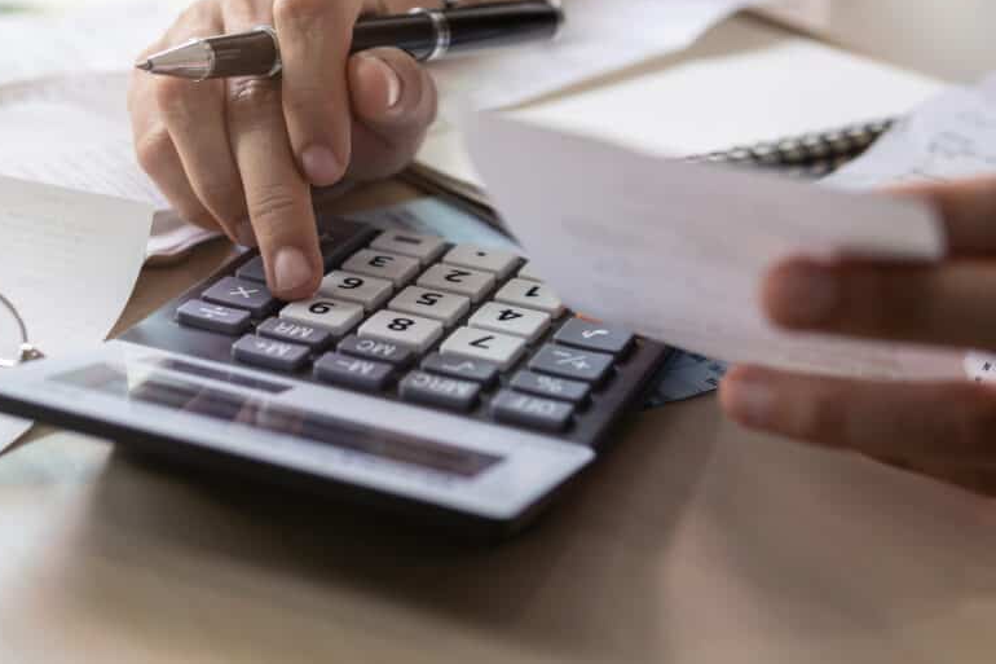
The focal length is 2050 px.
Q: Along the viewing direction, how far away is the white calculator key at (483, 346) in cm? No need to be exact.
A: Somewhere near 45 cm.
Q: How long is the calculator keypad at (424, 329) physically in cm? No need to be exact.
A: About 10 cm, I think.
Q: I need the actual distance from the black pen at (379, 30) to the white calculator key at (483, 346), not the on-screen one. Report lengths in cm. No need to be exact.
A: Around 14 cm.
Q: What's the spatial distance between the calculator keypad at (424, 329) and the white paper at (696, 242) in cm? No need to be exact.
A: Best guess: 9 cm.
